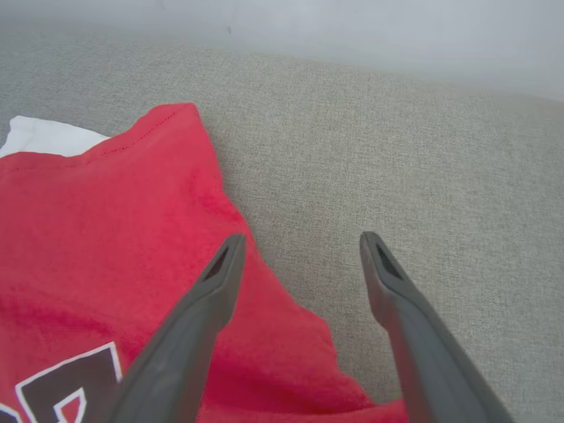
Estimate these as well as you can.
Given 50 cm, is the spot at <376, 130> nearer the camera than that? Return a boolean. true
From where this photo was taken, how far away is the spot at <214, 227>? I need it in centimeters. 18.6 cm
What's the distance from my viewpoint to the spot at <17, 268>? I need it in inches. 6.6 in
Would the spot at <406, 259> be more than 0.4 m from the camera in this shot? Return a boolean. false
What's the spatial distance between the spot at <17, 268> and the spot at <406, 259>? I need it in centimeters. 23.3 cm
